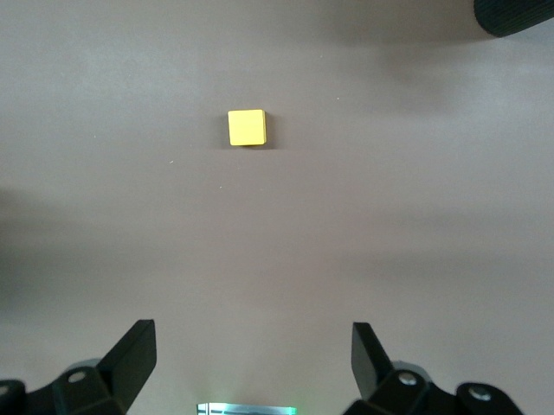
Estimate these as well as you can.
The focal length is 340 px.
Query: Distance between end-effector fingertips and the yellow block?
Result: 14.4 in.
